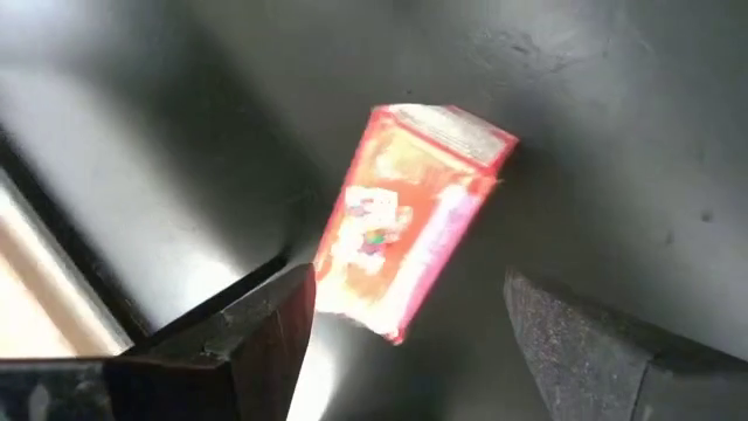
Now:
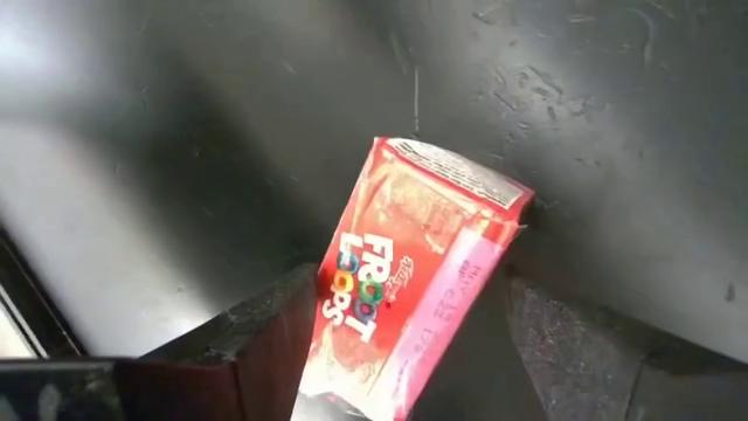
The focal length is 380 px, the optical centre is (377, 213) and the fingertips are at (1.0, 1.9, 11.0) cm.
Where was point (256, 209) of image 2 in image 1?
[264, 156]
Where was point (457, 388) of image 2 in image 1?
[447, 301]
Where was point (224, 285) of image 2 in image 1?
[239, 224]
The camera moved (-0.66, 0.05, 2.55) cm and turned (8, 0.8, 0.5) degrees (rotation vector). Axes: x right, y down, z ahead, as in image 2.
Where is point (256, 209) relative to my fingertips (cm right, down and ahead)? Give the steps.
Same point in image 1: (264, 156)
Lens distortion: small
Without the rotation = (264, 156) rotated by (-8, -0.8, -0.5) degrees = (259, 210)
Parallax in x = 259 − 256 = 3 px, too small to triangulate
Depth by eye ≈ 24.8 cm
Right of the camera = (x − centre x) × depth ÷ focal length = (256 − 377) × 24.8 ÷ 380 = -7.9 cm
Down from the camera = (y − centre y) × depth ÷ focal length = (209 − 213) × 24.8 ÷ 380 = -0.3 cm
Offset = (right, down, depth) − fingertips = (-7.9, -0.3, 24.8) − (1.0, 1.9, 11.0) = (-8.9, -2.2, 13.8) cm
Between the fingers? no
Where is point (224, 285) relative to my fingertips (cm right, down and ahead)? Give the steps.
Same point in image 1: (239, 224)
Lens distortion: small
Without the rotation = (239, 224) rotated by (-8, -0.8, -0.5) degrees = (231, 279)
Parallax in x = 231 − 224 = 7 px, too small to triangulate
Depth by eye ≈ 26.6 cm
Right of the camera = (x − centre x) × depth ÷ focal length = (224 − 377) × 26.6 ÷ 380 = -10.7 cm
Down from the camera = (y − centre y) × depth ÷ focal length = (285 − 213) × 26.6 ÷ 380 = 5.0 cm
Offset = (right, down, depth) − fingertips = (-10.7, 5.0, 26.6) − (1.0, 1.9, 11.0) = (-11.7, 3.1, 15.6) cm
Between the fingers? no
